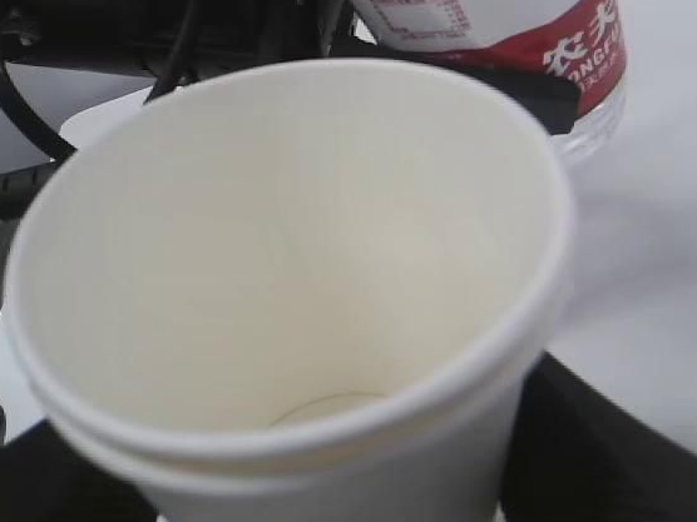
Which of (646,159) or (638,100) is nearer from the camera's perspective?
(646,159)

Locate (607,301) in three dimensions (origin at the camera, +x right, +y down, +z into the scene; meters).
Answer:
(0.110, 0.017, 0.266)

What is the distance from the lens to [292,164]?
0.110m

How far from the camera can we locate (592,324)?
257mm

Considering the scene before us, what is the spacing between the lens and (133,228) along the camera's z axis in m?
0.100

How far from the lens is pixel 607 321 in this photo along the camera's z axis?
0.843ft

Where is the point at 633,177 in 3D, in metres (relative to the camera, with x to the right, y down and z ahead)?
(0.152, -0.045, 0.331)

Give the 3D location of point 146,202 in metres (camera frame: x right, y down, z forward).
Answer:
(-0.034, -0.010, 0.101)

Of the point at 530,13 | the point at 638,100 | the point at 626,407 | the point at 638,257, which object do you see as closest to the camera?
the point at 530,13

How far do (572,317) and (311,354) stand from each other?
6.34 inches

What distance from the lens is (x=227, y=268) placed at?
0.383 ft

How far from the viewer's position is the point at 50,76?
2.291ft

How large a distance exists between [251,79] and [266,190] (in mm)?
21

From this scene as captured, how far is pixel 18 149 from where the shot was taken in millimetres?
754

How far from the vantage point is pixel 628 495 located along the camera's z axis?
73mm

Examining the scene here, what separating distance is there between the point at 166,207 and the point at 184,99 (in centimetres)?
1.8

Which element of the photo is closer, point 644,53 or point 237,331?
point 237,331

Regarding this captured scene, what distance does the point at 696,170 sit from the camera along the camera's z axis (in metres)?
0.322

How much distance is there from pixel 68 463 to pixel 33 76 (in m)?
0.741

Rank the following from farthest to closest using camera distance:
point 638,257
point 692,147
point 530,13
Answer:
point 692,147 > point 638,257 > point 530,13

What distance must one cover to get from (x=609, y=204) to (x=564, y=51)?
14.3 centimetres

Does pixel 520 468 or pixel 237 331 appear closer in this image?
pixel 520 468
